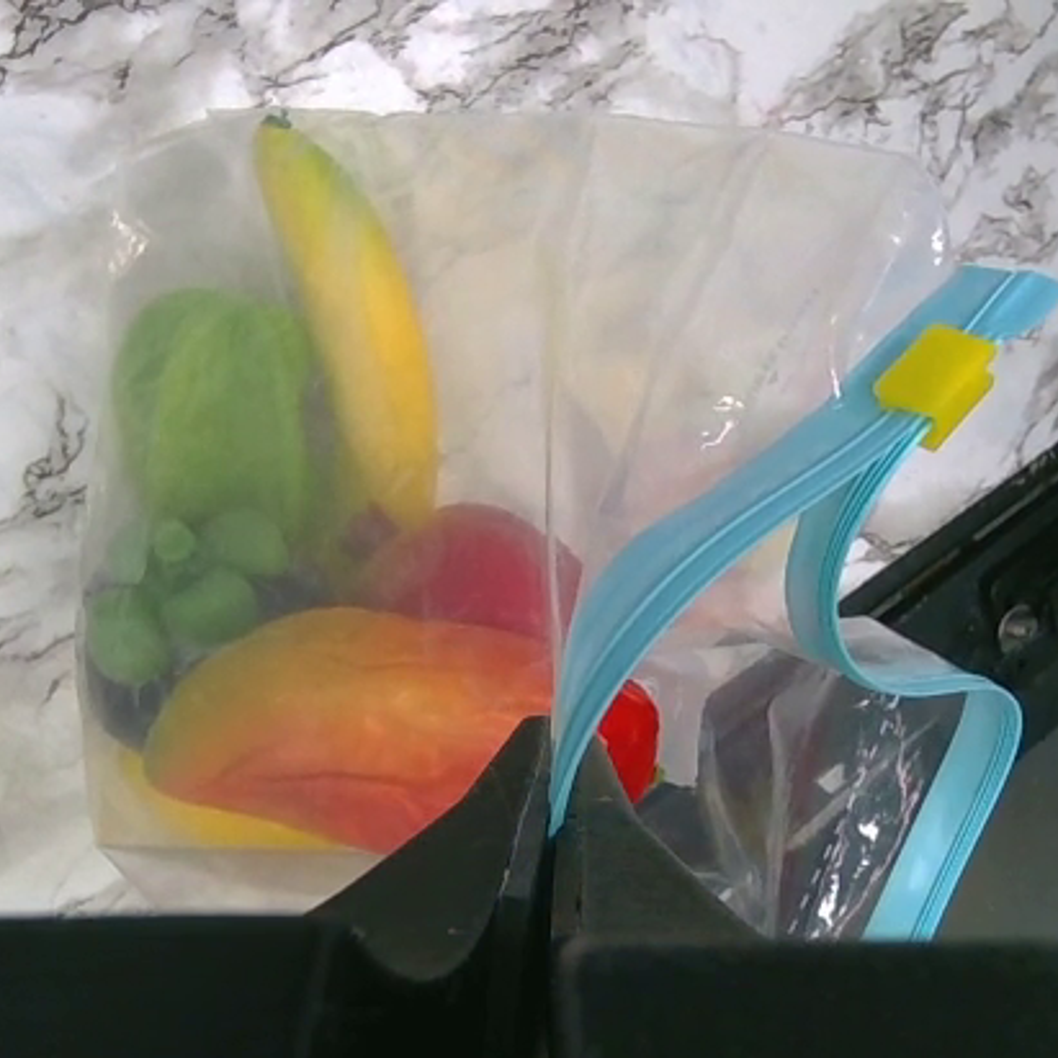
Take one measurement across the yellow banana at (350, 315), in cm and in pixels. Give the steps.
Real span ≈ 11.8 cm
Edge pixels: (324, 149), (386, 533)
Apparent span = sqrt((386 - 324)^2 + (533 - 149)^2) = 389 px
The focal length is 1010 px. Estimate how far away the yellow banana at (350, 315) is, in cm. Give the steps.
Depth = focal length * real span / apparent span = 1010 * 11.8 / 389 = 30.6 cm
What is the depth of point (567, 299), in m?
0.35
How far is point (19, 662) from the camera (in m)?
0.30
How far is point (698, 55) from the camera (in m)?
0.37
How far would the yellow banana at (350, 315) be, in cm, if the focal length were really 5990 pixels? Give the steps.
Depth = focal length * real span / apparent span = 5990 * 11.8 / 389 = 181.7 cm
